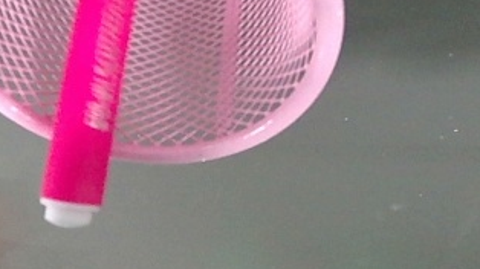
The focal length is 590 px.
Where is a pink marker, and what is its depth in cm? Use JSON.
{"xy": [75, 171], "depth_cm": 11.7}
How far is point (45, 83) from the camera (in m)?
0.160
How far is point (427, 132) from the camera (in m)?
0.287
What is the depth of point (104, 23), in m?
0.115
